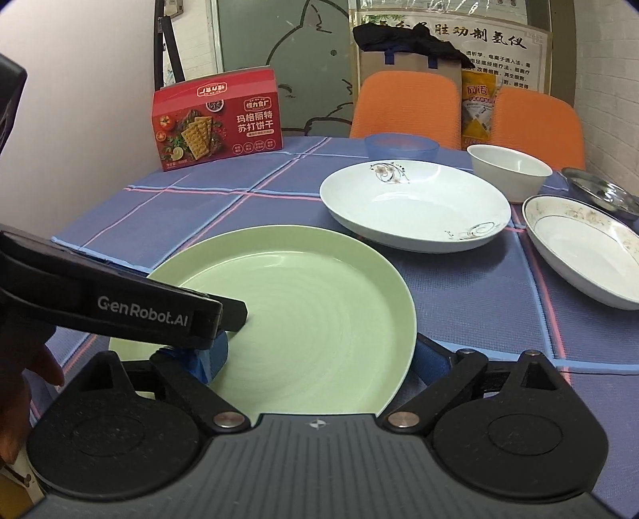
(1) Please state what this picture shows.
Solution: A black gripper is positioned at a green plate on a table that also holds other dishes and a red box.
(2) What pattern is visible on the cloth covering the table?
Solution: Crossing lighter blue and pink stripes
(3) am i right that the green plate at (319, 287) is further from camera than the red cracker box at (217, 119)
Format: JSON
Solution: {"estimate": false}
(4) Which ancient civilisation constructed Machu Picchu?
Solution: The Inca civilisation
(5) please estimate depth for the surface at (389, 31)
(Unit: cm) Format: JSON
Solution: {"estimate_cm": 92.0}
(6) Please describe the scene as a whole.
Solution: A table with a blue covering holds a large green plate, white dishes with painted decoration, several bowls and a red food box. A black gripper occupies the foreground, with part of a hand visible at the left. Orange chairs, a cardboard box and a sign with Chinese characters appear in the background.
